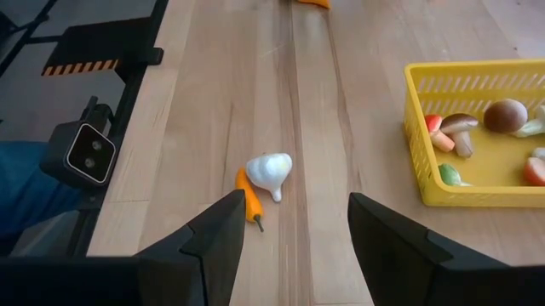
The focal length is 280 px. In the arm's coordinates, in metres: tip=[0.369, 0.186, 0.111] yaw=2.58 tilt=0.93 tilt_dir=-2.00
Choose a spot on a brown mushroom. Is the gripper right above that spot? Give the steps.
Brown mushroom: at (504, 115)
Spot straight below the gripper: (315, 262)
Gap right in the image ≈ 0.163 m
Gap up in the image ≈ 0.106 m
Image right, in the arm's axes = (cos(yaw), sin(yaw)) = (cos(2.58), sin(2.58)) = (-0.846, 0.533)
Image up, in the arm's axes = (-sin(yaw), cos(yaw)) = (-0.533, -0.846)
Move = gap right · image right + gap up · image up = 0.163 · (-0.846, 0.533) + 0.106 · (-0.533, -0.846) = (-0.194, -0.003) m
New position = tip + move = (0.369, 0.186) + (-0.194, -0.003) = (0.175, 0.183) m
Distance to move = √((-0.194)² + (-0.003)²) = 0.194 m
Lined up (within 0.02 m)? 0.194 ≥ 0.02, so no
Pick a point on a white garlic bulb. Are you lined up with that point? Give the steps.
White garlic bulb: at (268, 172)
Spot straight below the gripper: (315, 262)
Gap right in the image ≈ -0.030 m
Gap up in the image ≈ 0.060 m
Image right, in the arm's axes = (cos(yaw), sin(yaw)) = (cos(2.58), sin(2.58)) = (-0.846, 0.533)
Image up, in the arm's axes = (-sin(yaw), cos(yaw)) = (-0.533, -0.846)
Move = gap right · image right + gap up · image up = -0.030 · (-0.846, 0.533) + 0.060 · (-0.533, -0.846) = (-0.007, -0.067) m
New position = tip + move = (0.369, 0.186) + (-0.007, -0.067) = (0.362, 0.119) m
Distance to move = √((-0.007)² + (-0.067)²) = 0.067 m
Lined up (within 0.02 m)? 0.067 ≥ 0.02, so no
